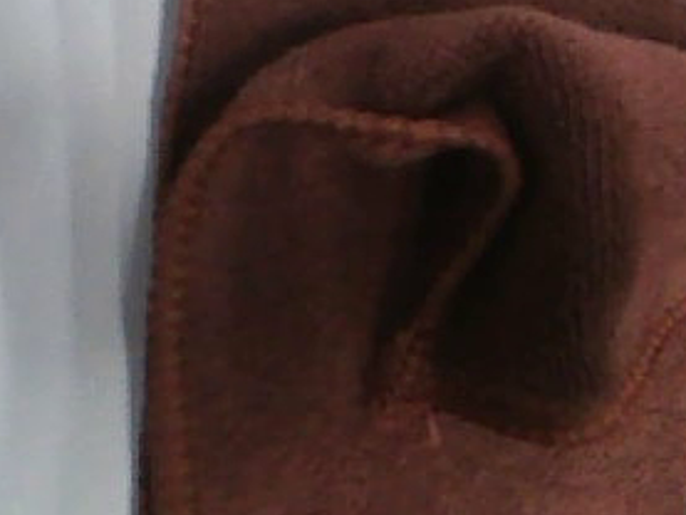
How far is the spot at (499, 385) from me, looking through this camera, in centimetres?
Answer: 16.6 centimetres
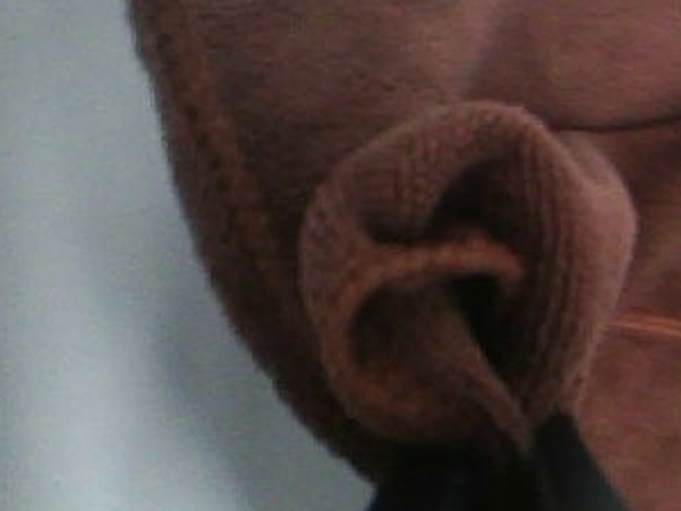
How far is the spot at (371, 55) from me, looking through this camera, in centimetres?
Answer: 21.1 centimetres
